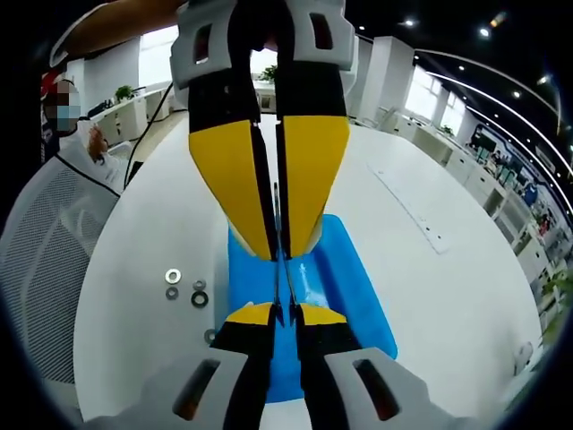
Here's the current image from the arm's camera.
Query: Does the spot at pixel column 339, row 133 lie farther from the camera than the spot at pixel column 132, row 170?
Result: no
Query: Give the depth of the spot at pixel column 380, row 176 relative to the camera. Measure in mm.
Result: about 430 millimeters
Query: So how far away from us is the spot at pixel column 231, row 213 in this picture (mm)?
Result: about 58 millimeters
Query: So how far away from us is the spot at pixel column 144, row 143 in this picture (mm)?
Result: about 2193 millimeters
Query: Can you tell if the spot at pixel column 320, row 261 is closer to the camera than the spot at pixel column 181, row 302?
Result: no
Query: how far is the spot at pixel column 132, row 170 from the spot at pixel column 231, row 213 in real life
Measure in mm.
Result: about 987 millimeters
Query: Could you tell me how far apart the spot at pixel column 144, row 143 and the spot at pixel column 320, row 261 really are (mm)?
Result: about 3289 millimeters
